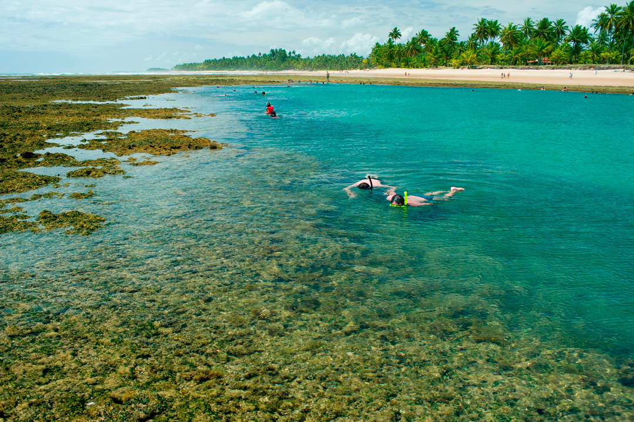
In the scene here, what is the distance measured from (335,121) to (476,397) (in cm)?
3755

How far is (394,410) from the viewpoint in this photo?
566 cm

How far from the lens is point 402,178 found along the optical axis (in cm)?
1941

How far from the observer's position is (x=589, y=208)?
1517 cm

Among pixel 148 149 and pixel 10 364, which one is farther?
pixel 148 149

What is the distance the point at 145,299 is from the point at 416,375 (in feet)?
20.1

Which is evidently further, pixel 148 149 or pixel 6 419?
pixel 148 149

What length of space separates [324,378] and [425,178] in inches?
591

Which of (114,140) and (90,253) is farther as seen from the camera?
(114,140)

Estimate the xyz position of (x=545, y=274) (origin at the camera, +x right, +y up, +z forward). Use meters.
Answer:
(6.19, -1.72, 9.93)

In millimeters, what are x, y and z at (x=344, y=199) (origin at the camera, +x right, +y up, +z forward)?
(1194, 477, 15695)

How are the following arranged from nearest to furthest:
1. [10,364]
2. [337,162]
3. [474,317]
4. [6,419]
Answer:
[6,419], [10,364], [474,317], [337,162]

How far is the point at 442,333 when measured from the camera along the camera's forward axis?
7492 mm

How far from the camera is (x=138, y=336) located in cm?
722

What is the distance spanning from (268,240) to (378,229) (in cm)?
390

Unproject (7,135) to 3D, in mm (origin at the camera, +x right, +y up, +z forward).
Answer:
(-22355, 5467, 26469)

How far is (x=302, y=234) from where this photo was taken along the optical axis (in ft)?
40.0

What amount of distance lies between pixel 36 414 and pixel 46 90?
82.3 m

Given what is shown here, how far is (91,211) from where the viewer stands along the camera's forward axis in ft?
45.3

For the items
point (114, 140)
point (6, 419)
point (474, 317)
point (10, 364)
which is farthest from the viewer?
point (114, 140)

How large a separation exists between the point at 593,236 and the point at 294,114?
1521 inches

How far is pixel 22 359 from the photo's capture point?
6473mm

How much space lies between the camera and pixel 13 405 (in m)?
5.44
